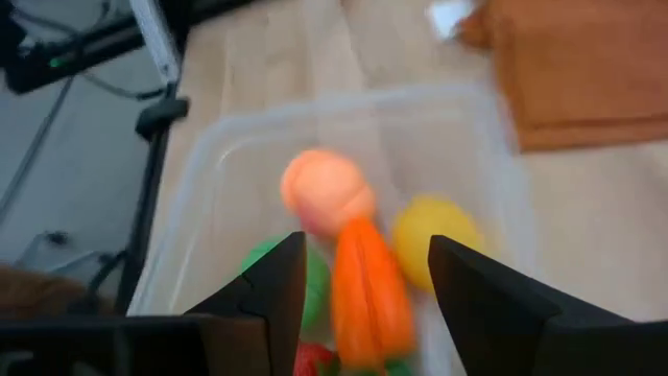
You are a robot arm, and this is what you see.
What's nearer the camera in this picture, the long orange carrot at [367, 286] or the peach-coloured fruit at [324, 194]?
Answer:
The long orange carrot.
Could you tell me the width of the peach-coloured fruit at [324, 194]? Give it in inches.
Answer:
~1.8 in.
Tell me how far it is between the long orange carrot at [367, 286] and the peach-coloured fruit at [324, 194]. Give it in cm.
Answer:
~5.6 cm.
